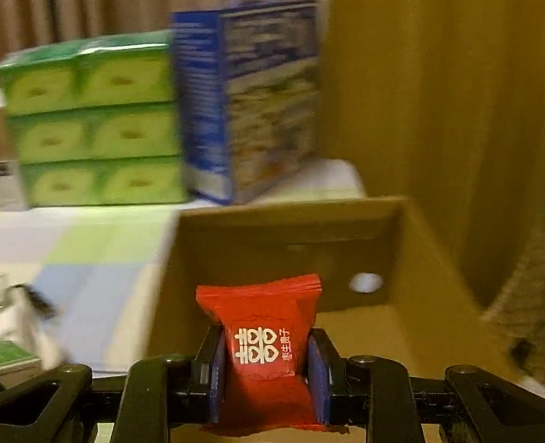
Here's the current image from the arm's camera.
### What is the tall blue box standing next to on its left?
The tall blue box is next to a stack of green packs.

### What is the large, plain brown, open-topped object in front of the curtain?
It is an open cardboard box.

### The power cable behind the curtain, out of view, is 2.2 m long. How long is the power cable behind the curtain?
2.2 m

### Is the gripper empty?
No, it isn't.

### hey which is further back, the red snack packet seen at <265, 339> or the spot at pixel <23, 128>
the spot at pixel <23, 128>

